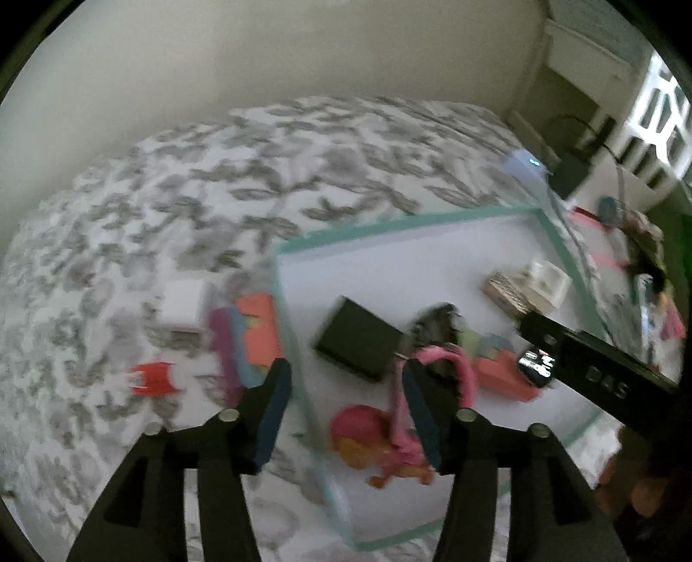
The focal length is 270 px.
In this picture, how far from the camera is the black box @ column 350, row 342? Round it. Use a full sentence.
The estimated depth of the black box @ column 350, row 342 from the camera is 0.16 m.
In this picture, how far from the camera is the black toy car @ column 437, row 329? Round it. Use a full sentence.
The estimated depth of the black toy car @ column 437, row 329 from the camera is 0.16 m.
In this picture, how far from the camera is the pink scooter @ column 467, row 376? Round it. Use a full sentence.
The estimated depth of the pink scooter @ column 467, row 376 from the camera is 0.14 m.
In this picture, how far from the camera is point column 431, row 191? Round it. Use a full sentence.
The estimated depth of point column 431, row 191 from the camera is 0.26 m.
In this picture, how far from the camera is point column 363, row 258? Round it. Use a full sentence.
The estimated depth of point column 363, row 258 from the camera is 0.22 m.
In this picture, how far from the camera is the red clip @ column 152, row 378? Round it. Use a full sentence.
The estimated depth of the red clip @ column 152, row 378 from the camera is 0.16 m.
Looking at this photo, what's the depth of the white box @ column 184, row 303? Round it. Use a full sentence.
The distance between the camera and the white box @ column 184, row 303 comes out to 0.18 m.
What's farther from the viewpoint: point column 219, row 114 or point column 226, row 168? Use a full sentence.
Comparing point column 226, row 168 and point column 219, row 114, the more distant object is point column 219, row 114.
